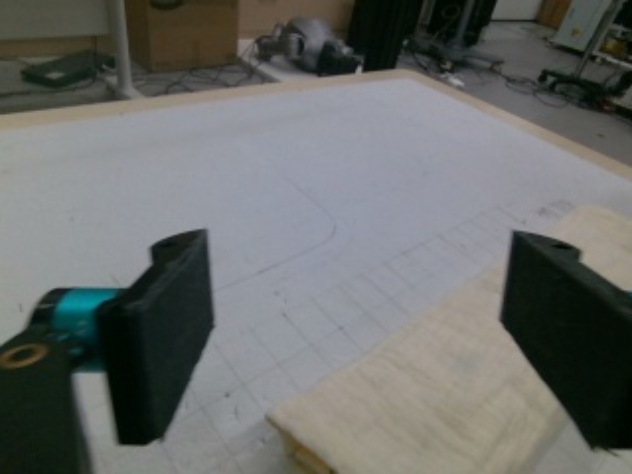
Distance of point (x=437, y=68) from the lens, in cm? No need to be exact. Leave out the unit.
307
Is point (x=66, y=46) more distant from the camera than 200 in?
nope
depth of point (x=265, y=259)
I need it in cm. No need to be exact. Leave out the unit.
26
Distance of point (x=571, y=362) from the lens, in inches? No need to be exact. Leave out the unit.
3
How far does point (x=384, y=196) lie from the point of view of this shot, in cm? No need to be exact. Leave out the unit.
33
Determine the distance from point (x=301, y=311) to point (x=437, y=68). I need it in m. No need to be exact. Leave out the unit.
3.23
